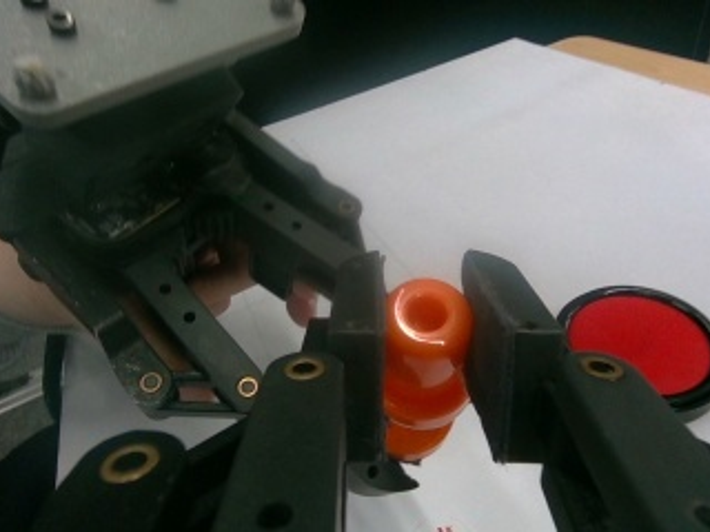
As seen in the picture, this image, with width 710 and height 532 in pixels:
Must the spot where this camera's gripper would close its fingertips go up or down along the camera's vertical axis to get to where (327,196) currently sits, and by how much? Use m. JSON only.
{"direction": "up", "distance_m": 0.028}

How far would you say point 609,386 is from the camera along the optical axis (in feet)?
0.199

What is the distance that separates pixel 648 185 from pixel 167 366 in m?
0.303

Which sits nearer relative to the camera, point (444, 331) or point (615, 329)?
point (444, 331)

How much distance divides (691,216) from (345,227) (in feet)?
0.760

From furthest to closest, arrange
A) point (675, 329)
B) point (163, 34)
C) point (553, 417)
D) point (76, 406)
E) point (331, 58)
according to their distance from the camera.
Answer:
point (331, 58)
point (76, 406)
point (675, 329)
point (163, 34)
point (553, 417)

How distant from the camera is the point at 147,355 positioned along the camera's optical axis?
11.8 cm

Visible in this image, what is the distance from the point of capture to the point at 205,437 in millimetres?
228

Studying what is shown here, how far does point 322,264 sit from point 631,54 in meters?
0.518

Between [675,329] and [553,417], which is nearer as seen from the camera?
[553,417]

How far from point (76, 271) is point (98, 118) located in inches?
1.60

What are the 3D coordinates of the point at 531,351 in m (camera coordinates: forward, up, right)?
(0.067, -0.012, 0.025)

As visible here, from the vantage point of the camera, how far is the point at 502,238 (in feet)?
0.948

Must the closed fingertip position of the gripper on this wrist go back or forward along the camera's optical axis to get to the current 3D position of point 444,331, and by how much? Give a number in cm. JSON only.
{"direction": "back", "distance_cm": 3.0}

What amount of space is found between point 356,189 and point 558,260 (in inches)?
6.29

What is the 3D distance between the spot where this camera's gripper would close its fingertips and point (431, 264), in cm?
17.6

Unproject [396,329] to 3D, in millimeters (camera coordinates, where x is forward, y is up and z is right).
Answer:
(82, -11, 7)

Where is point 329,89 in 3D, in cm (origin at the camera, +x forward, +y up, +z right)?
(53.6, 19.5, -2.7)

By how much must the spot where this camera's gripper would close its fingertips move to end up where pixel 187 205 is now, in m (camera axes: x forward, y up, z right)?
(0.023, 0.023, -0.061)

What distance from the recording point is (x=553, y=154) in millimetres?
348

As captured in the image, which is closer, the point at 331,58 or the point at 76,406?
the point at 76,406

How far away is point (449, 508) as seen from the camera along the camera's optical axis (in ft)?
0.589

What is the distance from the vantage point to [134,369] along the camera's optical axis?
117 millimetres

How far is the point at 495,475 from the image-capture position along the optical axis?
7.28 inches

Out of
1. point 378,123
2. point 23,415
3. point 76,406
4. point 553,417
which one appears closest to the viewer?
point 553,417

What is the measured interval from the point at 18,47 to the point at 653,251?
0.922ft

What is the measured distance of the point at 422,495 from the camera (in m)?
0.185
